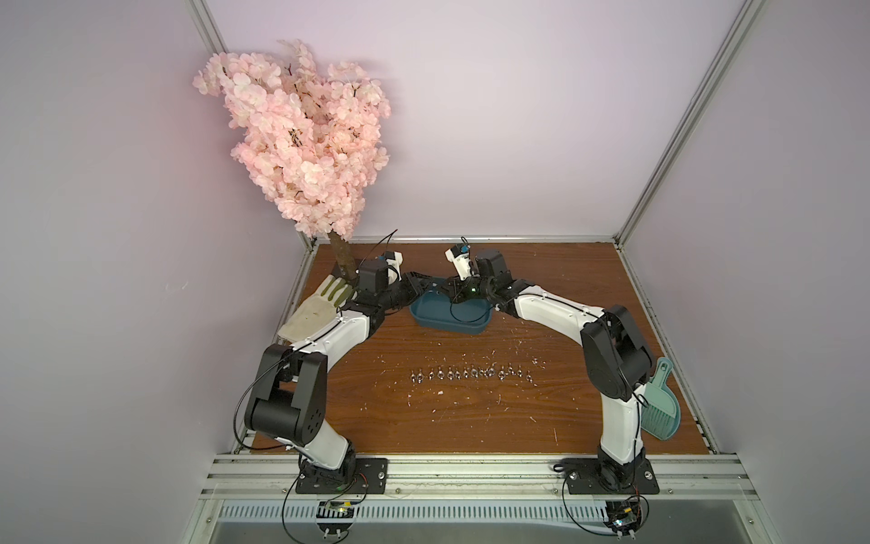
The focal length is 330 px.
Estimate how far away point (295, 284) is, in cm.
117.9
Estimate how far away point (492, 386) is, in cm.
88.4
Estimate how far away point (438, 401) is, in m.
0.86
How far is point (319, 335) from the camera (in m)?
0.55
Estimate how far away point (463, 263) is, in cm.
83.7
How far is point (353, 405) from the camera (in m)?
0.86
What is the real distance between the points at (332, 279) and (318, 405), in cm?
67.1
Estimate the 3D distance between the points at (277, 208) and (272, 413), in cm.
43.9
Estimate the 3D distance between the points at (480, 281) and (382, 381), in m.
0.39
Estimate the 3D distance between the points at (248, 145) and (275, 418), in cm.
53.9
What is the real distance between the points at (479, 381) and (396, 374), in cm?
22.9
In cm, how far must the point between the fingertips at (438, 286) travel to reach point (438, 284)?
1.1
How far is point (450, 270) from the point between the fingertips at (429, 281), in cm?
8.1
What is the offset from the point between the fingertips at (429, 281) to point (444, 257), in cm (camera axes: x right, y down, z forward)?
4.2, -6.3, -4.2
